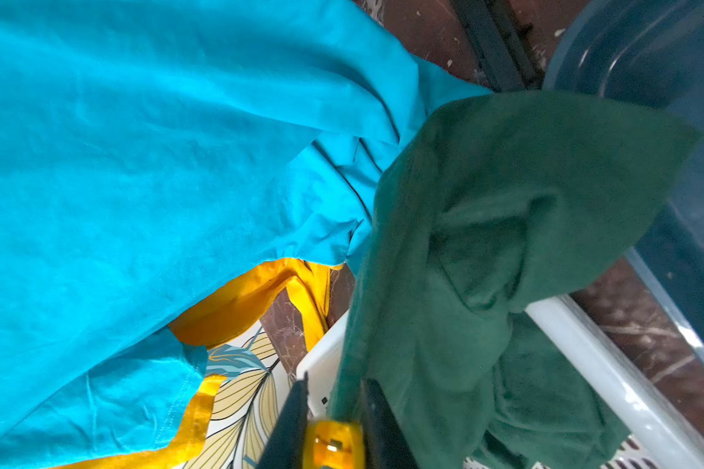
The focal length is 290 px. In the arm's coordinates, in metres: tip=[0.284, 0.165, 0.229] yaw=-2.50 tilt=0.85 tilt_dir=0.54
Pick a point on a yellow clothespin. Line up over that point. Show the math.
Yellow clothespin: at (333, 450)
Going straight down, the gripper lands at: (466, 288)
Offset right in the image: about 0.013 m, after correcting for the viewing angle (in raw pixels, the point is left of the landing spot)
Offset up in the image: about 0.002 m
Image right, in the arm's axes = (cos(yaw), sin(yaw)) = (cos(-2.50), sin(-2.50)) = (-0.801, -0.598)
Image up, in the arm's axes = (-sin(yaw), cos(yaw)) = (0.598, -0.801)
Move = offset right * image right + offset up * image up = 0.013 * (-0.801, -0.598) + 0.002 * (0.598, -0.801) = (-0.009, -0.009) m
New position = tip + move = (0.284, 0.165) + (-0.009, -0.009) = (0.275, 0.156) m
Length of the move = sqrt((-0.009)^2 + (-0.009)^2) = 0.013 m
Lined up before the move (within 0.02 m)? 0.013 < 0.02, so yes
